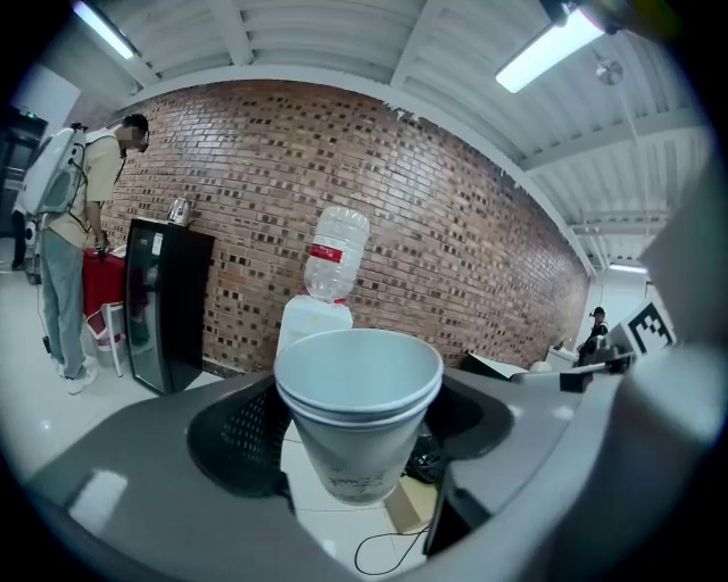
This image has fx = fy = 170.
Query: Let me know the depth of pixel column 433, row 250.
[1] 2120 mm
[2] 395 mm
[3] 691 mm
[4] 1210 mm
Result: 4
Query: does pixel column 463, row 268 sit further than 3000 mm away from the lens
[1] No
[2] Yes
Result: 1
Query: Which is further into the scene, pixel column 249, row 304 or pixel column 481, row 351?
[1] pixel column 249, row 304
[2] pixel column 481, row 351
Result: 2
Query: Estimate the distance from the camera to pixel column 213, row 305.
[1] 1878 mm
[2] 6966 mm
[3] 975 mm
[4] 3617 mm
Result: 3
Query: Does pixel column 228, row 281 fall at a range of less than 800 mm from the camera?
[1] Yes
[2] No
Result: 2
Query: How far does pixel column 213, row 322 lie from the point of view of this shot?
[1] 990 mm
[2] 2112 mm
Result: 1
Query: Please compute the straight-line distance between pixel column 433, row 250 and pixel column 213, row 322.
[1] 1697 mm
[2] 3024 mm
[3] 952 mm
Result: 1
